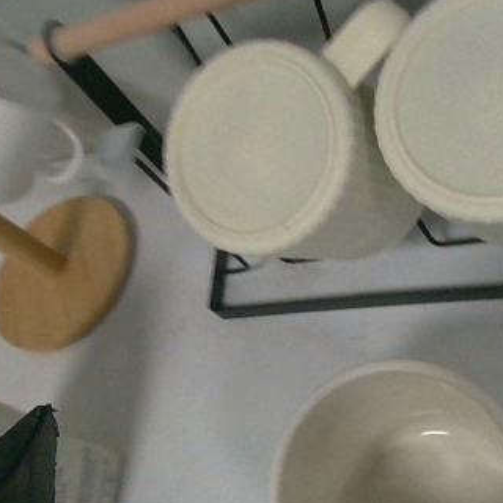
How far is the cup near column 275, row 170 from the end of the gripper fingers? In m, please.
Approximately 0.122 meters.
